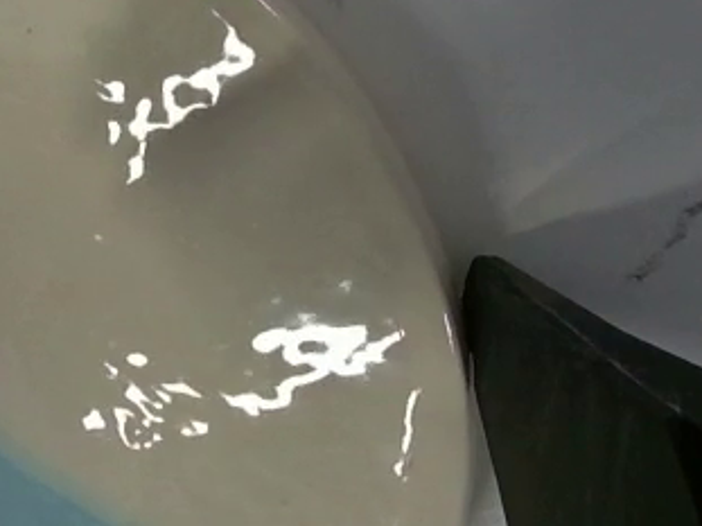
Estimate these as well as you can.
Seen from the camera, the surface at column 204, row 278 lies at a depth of 16.3cm.
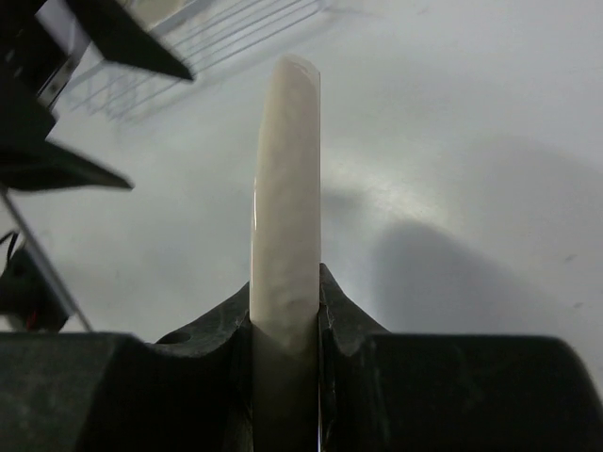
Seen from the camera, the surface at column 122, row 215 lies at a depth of 53.1cm.
